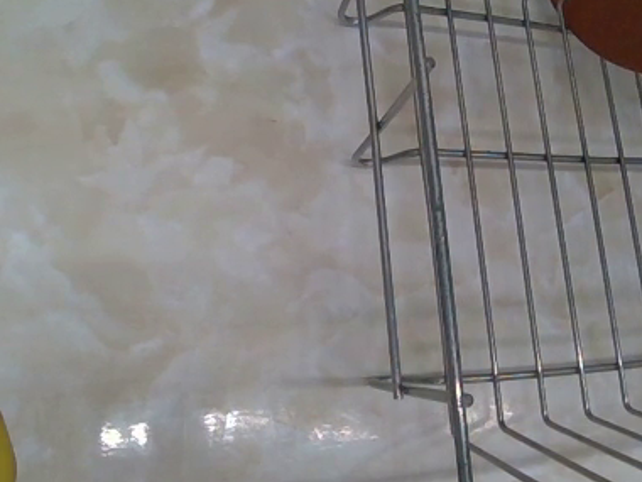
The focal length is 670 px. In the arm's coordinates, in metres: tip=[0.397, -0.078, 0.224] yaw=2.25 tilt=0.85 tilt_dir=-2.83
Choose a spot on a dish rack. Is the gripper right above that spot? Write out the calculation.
Dish rack: pixel (602, 256)
Spot straight below the gripper: (151, 430)
Gap right in the picture: about 0.244 m
Gap up in the picture: about 0.097 m
Picture right, in the arm's axes = (cos(yaw), sin(yaw)) = (cos(2.25), sin(2.25)) = (-0.628, 0.778)
Picture up, in the arm's axes = (-sin(yaw), cos(yaw)) = (-0.778, -0.628)
Move = gap right * picture right + gap up * picture up = 0.244 * (-0.628, 0.778) + 0.097 * (-0.778, -0.628) = (-0.229, 0.129) m
Target = tip + move = (0.397, -0.078) + (-0.229, 0.129) = (0.168, 0.051) m
Length of the move = sqrt((-0.229)^2 + 0.129^2) = 0.263 m
Lined up (within 0.02 m)? 0.263 >= 0.02, so no
